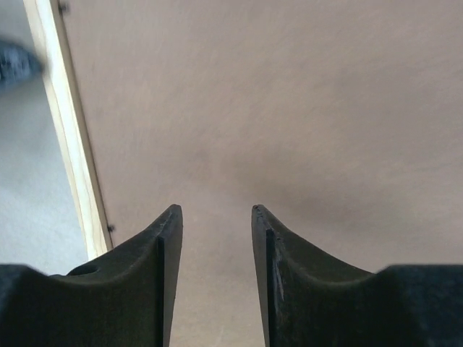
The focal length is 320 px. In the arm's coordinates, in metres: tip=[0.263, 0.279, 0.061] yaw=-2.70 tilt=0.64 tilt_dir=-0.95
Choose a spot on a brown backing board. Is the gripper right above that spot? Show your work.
Brown backing board: pixel (325, 110)
Going straight down, the gripper lands at: (228, 181)
Offset right in the picture ≈ 0.055 m
Offset up in the picture ≈ 0.045 m
Picture right, in the arm's axes = (cos(yaw), sin(yaw)) = (cos(-2.70), sin(-2.70)) = (-0.904, -0.427)
Picture up, in the arm's axes = (-sin(yaw), cos(yaw)) = (0.427, -0.904)
Move = offset right × picture right + offset up × picture up = 0.055 × (-0.904, -0.427) + 0.045 × (0.427, -0.904) = (-0.031, -0.064) m
Goal = tip + move = (0.263, 0.279) + (-0.031, -0.064) = (0.232, 0.215) m
Length of the move = √((-0.031)² + (-0.064)²) = 0.071 m
Lined up (within 0.02 m)? 0.071 ≥ 0.02, so no
